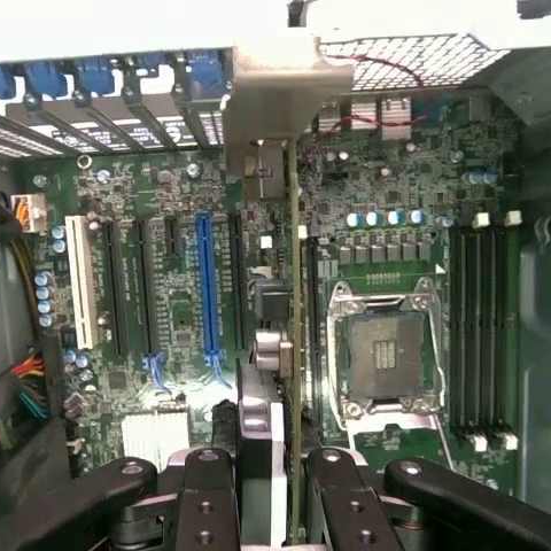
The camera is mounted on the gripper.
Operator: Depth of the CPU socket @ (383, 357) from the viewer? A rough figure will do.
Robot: 30 centimeters
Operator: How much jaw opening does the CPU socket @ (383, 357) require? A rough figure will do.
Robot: 7 centimeters
